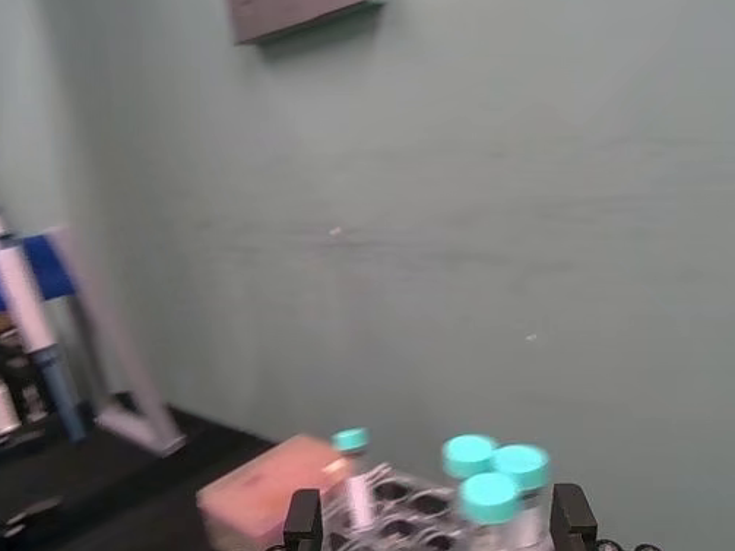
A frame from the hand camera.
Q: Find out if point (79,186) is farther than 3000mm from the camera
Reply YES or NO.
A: NO
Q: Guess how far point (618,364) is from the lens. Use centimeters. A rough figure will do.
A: The camera is 66cm from point (618,364).
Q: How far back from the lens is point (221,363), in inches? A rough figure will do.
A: About 47in from the camera.
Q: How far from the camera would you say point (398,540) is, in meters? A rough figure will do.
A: Roughly 0.40m from the viewpoint.
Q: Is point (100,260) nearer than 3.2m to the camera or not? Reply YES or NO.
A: YES
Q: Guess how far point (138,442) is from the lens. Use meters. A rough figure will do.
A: That's 0.70m.
